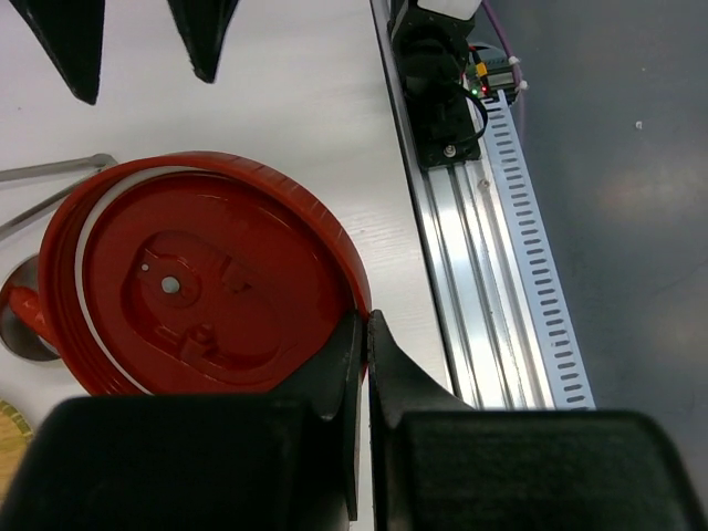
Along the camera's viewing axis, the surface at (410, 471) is 0.03 m out.
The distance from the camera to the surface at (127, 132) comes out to 0.50 m.
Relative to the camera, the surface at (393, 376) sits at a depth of 0.09 m.
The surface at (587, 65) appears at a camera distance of 0.51 m.
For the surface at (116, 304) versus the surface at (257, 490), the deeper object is the surface at (116, 304).
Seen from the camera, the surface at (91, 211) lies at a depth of 0.15 m.
